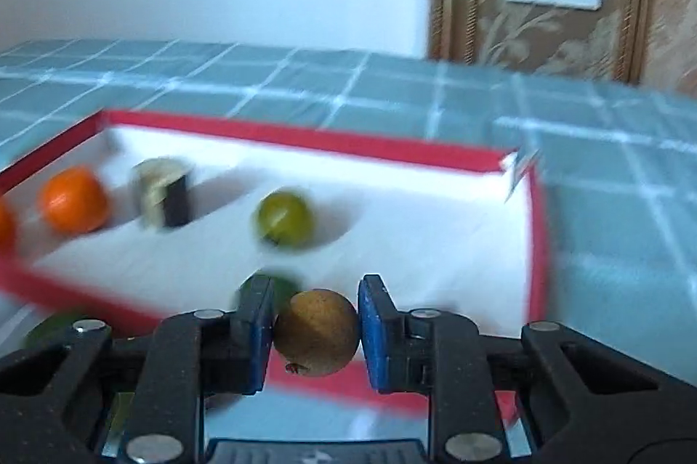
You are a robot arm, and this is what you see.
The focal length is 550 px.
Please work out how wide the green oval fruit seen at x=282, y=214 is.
3.1 cm.

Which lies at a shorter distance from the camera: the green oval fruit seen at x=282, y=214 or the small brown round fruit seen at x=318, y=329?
The small brown round fruit.

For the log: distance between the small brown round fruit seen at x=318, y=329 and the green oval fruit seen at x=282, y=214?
15.9 cm.

